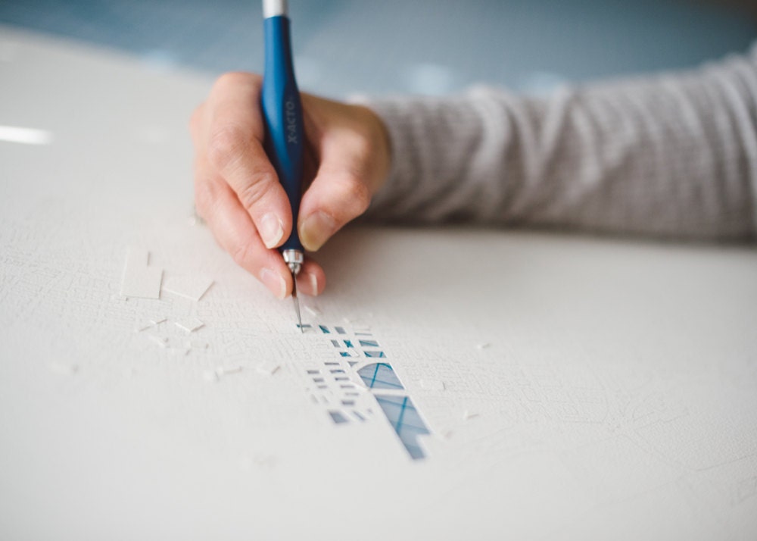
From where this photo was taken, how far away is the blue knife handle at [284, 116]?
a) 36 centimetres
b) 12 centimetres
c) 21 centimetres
a
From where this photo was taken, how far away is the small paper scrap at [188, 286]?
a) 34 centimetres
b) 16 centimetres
a
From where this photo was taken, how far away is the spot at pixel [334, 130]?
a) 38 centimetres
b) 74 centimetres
a
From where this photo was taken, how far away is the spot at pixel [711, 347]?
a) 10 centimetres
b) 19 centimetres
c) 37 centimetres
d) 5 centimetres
c
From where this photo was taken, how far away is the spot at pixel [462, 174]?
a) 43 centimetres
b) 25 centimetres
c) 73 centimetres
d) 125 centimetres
a
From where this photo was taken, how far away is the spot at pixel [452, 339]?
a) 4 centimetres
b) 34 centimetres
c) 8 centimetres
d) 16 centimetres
b
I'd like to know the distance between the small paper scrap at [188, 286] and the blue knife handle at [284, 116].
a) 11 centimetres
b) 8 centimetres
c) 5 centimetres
b
